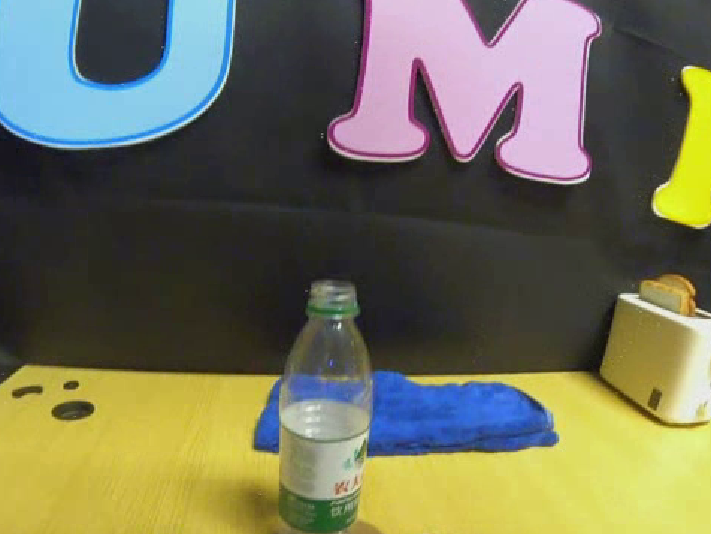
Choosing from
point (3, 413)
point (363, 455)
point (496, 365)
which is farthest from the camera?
point (496, 365)

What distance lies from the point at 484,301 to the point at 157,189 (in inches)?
17.34

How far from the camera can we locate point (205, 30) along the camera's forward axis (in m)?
0.446

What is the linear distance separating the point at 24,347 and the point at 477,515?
0.604m

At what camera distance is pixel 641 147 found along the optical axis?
0.604 metres

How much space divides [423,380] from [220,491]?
1.122ft

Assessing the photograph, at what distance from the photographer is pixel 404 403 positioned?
522 mm

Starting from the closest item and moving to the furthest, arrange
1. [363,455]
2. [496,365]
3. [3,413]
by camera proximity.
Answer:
[363,455]
[3,413]
[496,365]

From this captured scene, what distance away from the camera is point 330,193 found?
21.27 inches

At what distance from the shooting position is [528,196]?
588 mm

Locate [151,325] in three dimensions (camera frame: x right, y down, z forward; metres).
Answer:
(-0.256, 0.080, 0.558)

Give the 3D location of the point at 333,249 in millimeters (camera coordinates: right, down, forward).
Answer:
(-25, -24, 564)

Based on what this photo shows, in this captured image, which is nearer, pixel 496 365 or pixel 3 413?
pixel 3 413

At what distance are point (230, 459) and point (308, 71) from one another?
0.475m

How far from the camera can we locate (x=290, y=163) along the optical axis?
20.45 inches

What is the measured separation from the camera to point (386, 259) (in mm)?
580

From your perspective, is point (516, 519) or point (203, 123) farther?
point (203, 123)

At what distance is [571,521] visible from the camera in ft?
1.149

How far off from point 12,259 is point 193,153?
0.277 meters

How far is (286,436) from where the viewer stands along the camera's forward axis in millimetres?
289

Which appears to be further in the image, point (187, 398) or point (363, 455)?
point (187, 398)

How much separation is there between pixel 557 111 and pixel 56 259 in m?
0.665

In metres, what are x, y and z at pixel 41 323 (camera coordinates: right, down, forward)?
(-0.409, 0.074, 0.524)
